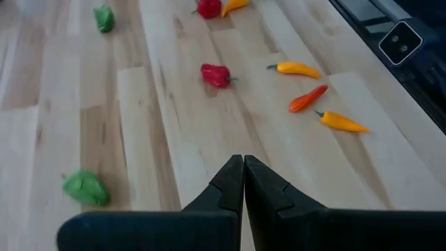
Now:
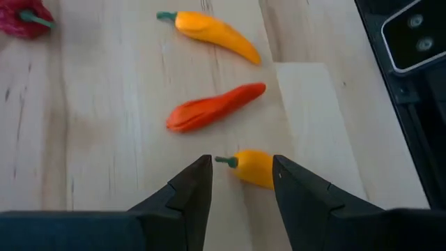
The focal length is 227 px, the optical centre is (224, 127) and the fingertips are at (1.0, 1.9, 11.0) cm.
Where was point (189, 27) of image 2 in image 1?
[284, 68]
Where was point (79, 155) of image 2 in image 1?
[260, 128]
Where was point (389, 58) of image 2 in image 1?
[389, 59]
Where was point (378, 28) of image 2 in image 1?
[377, 46]
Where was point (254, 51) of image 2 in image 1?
[316, 72]
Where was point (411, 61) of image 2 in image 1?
[400, 57]
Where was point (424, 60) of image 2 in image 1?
[407, 55]
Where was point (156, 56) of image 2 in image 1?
[273, 84]
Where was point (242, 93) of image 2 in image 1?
[318, 90]
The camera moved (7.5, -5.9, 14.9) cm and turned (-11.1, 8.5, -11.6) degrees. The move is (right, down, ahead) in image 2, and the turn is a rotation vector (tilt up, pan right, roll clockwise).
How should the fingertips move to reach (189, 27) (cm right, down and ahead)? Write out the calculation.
Same point in image 1: (284, 68)
Lens distortion: small
Corrected for the turn = (284, 68) rotated by (11.1, -8.5, 11.6) degrees = (267, 32)
Shift in x = 267 - 189 = 78 px
Pixels from centre = 267 - 224 = 43 px
Depth = (focal length * move right - pixels from centre * move ahead) / shift = (227 * 7.5 - 43 * 14.9) / 78 = (1702.5 - 640.7) / 78 = 1061.8 / 78 = 13.6 cm
Right of the camera = (x - centre x) * depth / focal length = (189 - 224) * 13.6 / 227 = -2.1 cm
Down from the camera = (y - centre y) * depth / focal length = (27 - 127) * 13.6 / 227 = -6.0 cm
From the fingertips = (right, down, depth) - fingertips = (-2.1, -6.0, 13.6) - (1.0, 1.9, 11.0) = (-3.1, -7.9, 2.6) cm
Would closing now pinch that exact spot? no
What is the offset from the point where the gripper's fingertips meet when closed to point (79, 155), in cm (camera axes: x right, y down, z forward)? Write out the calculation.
Same point in image 1: (260, 128)
Lens distortion: small
Corrected for the turn = (260, 128) rotated by (11.1, -8.5, 11.6) degrees = (230, 88)
Shift in x = 230 - 79 = 151 px
Pixels from centre = 230 - 224 = 6 px
Depth = (focal length * move right - pixels from centre * move ahead) / shift = (227 * 7.5 - 6 * 14.9) / 151 = (1702.5 - 89.4) / 151 = 1613.1 / 151 = 10.7 cm
Right of the camera = (x - centre x) * depth / focal length = (79 - 224) * 10.7 / 227 = -6.8 cm
Down from the camera = (y - centre y) * depth / focal length = (155 - 127) * 10.7 / 227 = 1.3 cm
From the fingertips = (right, down, depth) - fingertips = (-6.8, 1.3, 10.7) - (1.0, 1.9, 11.0) = (-7.8, -0.6, -0.3) cm
Would closing now pinch that exact spot? no
